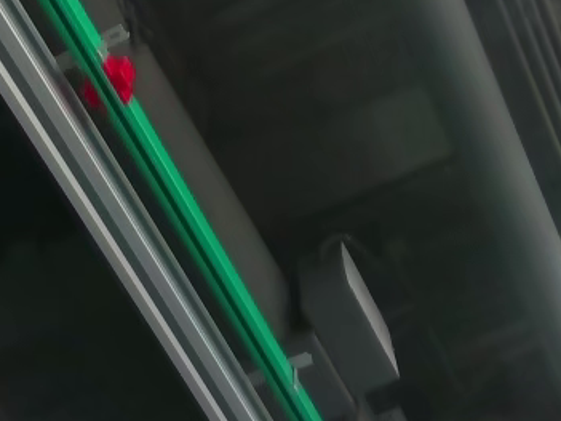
Q1. the depth at the spot at (167, 418)?
A. 2.1 m B. 4.9 m C. 1.4 m D. 3.2 m
A1. D

Q2. How far is the spot at (272, 66) to the spot at (167, 418)?
A. 0.1 m B. 1.2 m C. 0.3 m D. 0.6 m
A2. B

Q3. Let me know the depth of the spot at (272, 66).
A. 5.2 m B. 0.9 m C. 1.6 m D. 2.9 m
A3. D

Q4. From where this photo was taken, how far away is the spot at (491, 296)?
A. 7.6 m B. 11.9 m C. 4.9 m D. 3.2 m
A4. D

